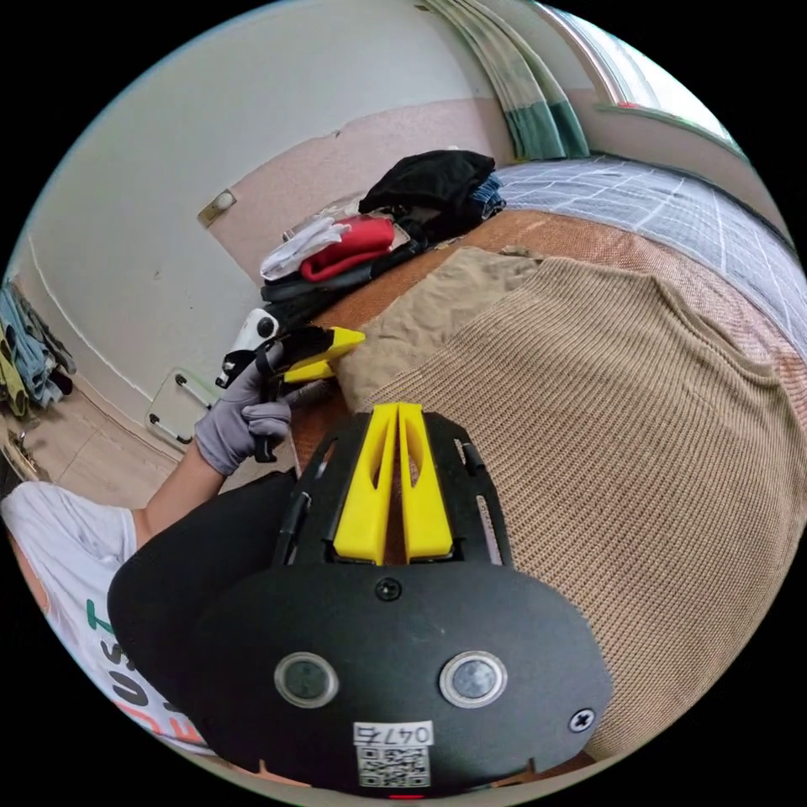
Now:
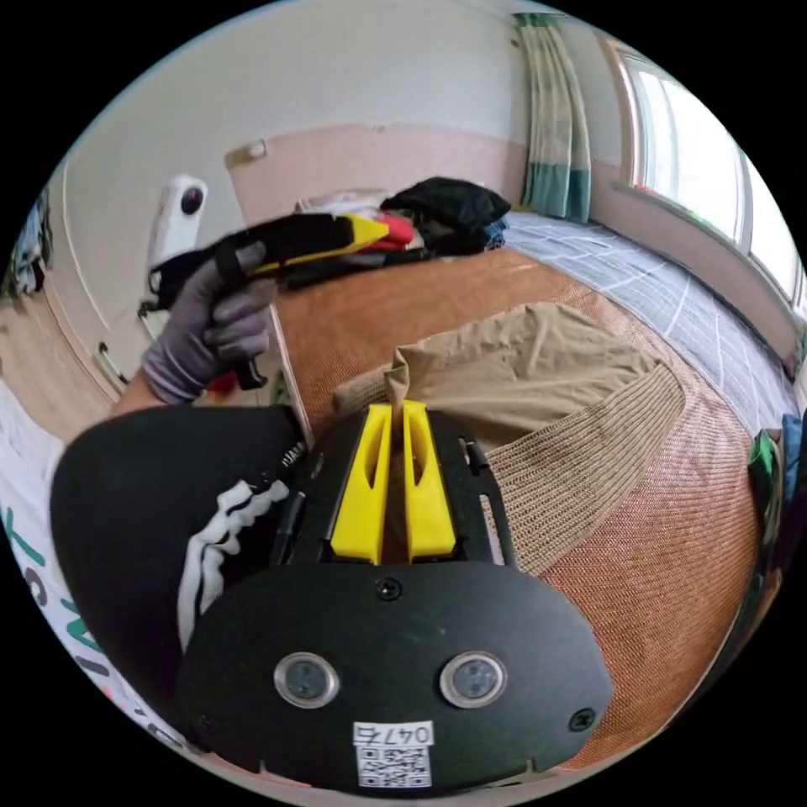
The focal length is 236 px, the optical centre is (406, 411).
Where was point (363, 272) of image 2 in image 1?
[352, 294]
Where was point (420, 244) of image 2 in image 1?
[406, 239]
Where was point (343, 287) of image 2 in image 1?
[335, 317]
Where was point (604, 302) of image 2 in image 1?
[643, 244]
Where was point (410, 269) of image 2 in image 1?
[401, 272]
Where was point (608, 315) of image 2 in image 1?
[652, 262]
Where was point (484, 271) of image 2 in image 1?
[488, 245]
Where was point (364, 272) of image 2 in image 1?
[353, 294]
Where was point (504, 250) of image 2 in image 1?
[507, 213]
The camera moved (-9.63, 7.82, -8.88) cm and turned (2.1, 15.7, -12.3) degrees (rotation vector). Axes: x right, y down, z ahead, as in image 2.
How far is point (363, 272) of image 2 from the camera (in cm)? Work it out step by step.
Match in image 1: (352, 294)
Lens distortion: too large to triangulate
Estimated depth ≈ 64.0 cm
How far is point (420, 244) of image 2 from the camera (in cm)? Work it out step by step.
Match in image 1: (406, 239)
Lens distortion: too large to triangulate
Estimated depth ≈ 64.0 cm
